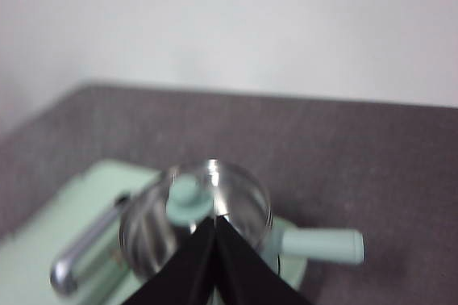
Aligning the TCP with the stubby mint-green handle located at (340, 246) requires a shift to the right.
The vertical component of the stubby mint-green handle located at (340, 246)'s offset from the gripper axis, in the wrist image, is 142 millimeters down.
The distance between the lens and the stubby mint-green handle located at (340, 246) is 339 millimeters.
